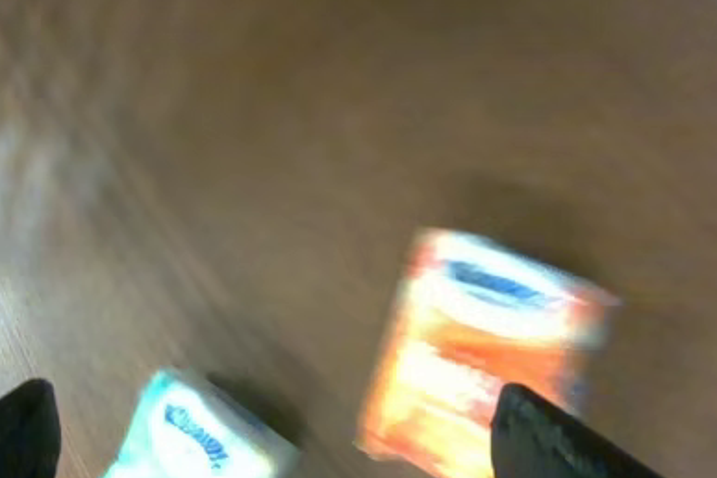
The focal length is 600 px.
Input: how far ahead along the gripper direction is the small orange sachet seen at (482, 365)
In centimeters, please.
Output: Approx. 6.5 cm.
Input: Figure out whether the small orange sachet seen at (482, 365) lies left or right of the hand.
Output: Pretty sure it's right.
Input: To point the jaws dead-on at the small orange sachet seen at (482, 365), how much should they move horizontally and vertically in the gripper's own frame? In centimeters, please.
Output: You'd move 6.0 cm right and 4.6 cm down.
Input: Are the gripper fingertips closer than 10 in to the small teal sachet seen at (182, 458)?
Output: yes
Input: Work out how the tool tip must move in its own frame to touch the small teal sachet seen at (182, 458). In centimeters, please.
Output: It's 3.1 cm left, 9.4 cm down and 7.4 cm forward.
